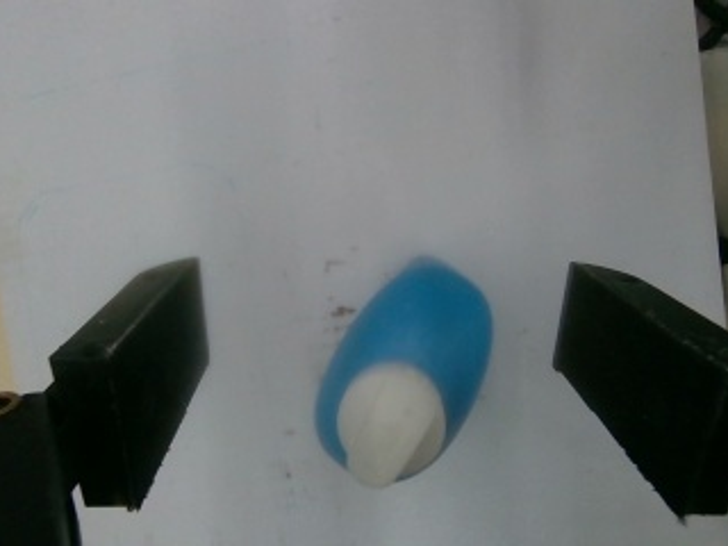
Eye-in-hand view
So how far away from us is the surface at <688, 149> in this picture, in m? 0.314 m
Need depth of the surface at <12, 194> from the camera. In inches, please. 14.0 in
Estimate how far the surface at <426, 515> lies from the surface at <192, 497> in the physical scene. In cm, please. 17.0 cm
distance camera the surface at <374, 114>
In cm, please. 32.9 cm
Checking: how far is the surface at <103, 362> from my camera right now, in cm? 6.7 cm
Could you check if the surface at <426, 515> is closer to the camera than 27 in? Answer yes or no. Yes
